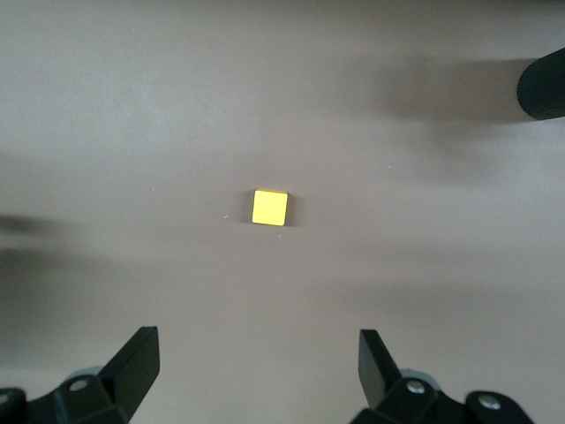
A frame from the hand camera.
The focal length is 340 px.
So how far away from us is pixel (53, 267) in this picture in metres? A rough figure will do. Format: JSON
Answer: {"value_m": 0.60}
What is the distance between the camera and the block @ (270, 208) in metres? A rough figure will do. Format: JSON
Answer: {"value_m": 0.52}
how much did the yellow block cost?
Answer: Can't tell the block's price from a photo.
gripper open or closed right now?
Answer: open, jaws well apart
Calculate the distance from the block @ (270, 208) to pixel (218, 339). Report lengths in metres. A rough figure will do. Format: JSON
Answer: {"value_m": 0.27}
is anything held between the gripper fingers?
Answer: no, nothing's gripped
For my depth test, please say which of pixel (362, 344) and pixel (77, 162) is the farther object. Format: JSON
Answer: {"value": "pixel (77, 162)"}
